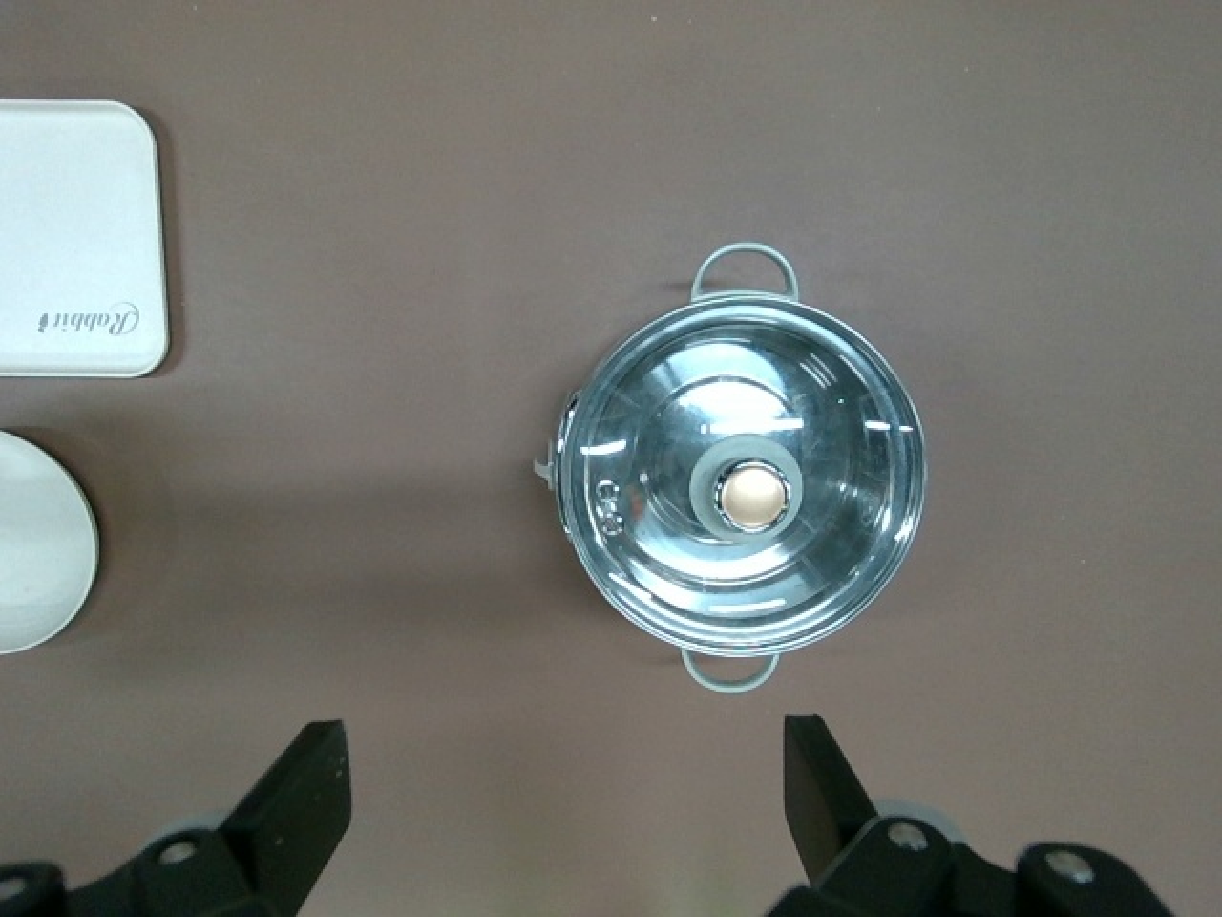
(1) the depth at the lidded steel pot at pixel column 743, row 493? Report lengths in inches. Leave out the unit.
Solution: 17.0
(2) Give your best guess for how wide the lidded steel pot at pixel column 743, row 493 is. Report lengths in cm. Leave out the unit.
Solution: 24.1
